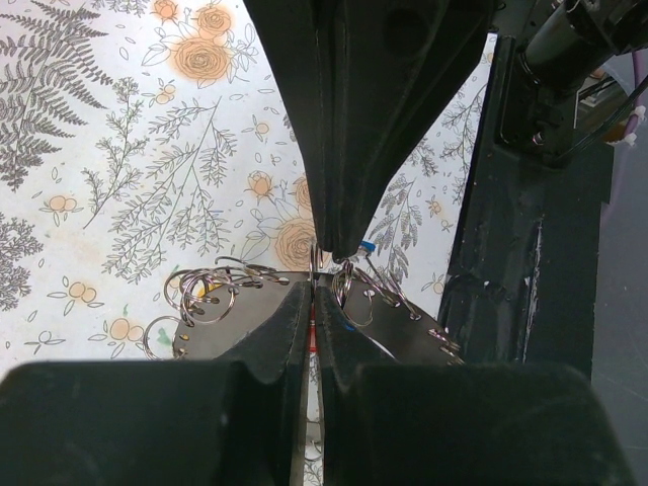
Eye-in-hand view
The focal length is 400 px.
* **point (634, 225) depth (from camera):** 34.4cm
* **point (382, 261) or point (62, 288) farther away:** Point (382, 261)
* **point (422, 31) z distance from camera:** 7.1cm
* **d(point (62, 288), point (382, 261)):** 21.0cm
* **Distance (point (353, 60), point (634, 225)):** 37.9cm
* **point (353, 60) vs point (57, 230) nearer:** Point (353, 60)
* **point (243, 176) camera depth:** 28.8cm
* **distance point (243, 176) to point (422, 31):** 22.8cm
